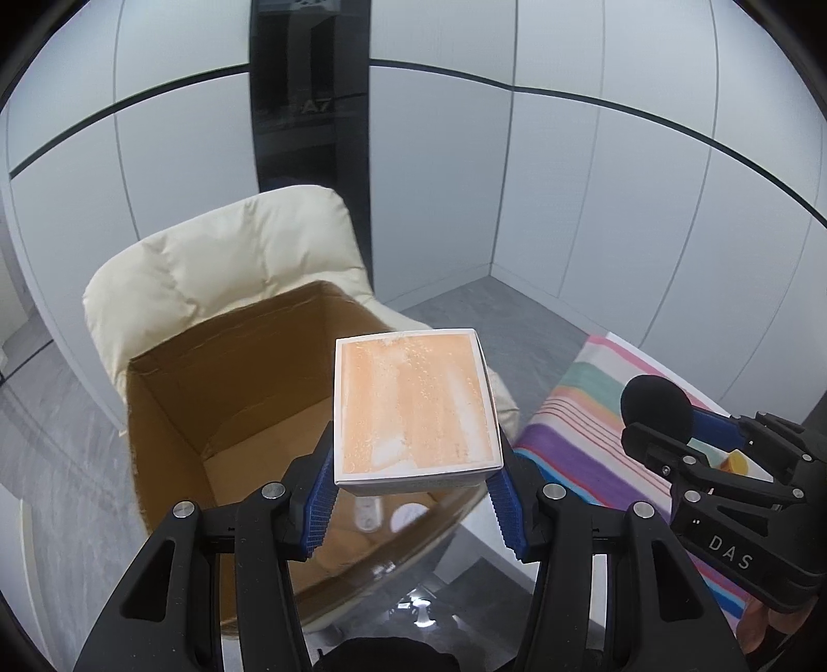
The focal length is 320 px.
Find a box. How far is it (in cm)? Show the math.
Location: (414, 414)
Edge pixels: (333, 416), (494, 406)
Apparent span = sqrt((494 - 333)^2 + (416 - 406)^2) = 161 px
Real span ≈ 5.0 cm
Distance from the camera = focal length * real span / apparent span = 320 * 5.0 / 161 = 9.9 cm
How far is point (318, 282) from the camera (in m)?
0.38
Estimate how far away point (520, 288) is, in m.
1.56
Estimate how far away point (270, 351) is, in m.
0.39
